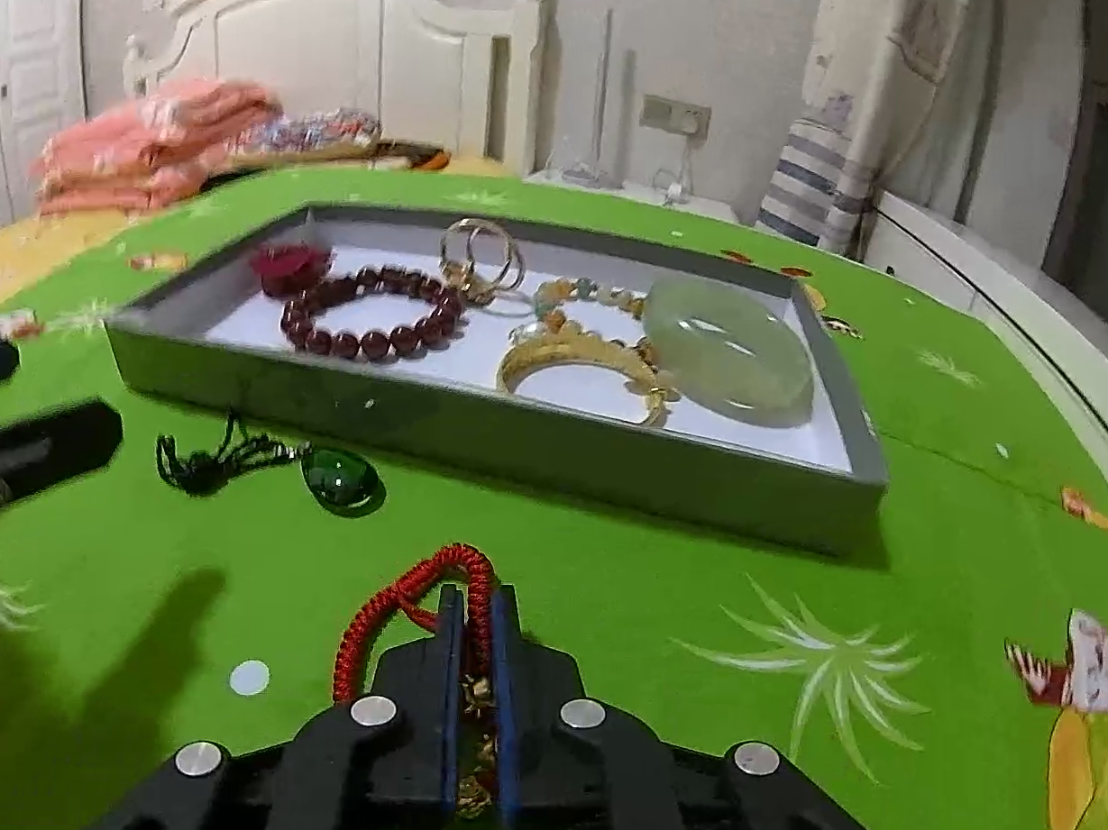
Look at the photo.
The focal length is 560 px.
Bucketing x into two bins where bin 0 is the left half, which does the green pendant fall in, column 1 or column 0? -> Column 0.
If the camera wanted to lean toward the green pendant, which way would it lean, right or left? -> Left.
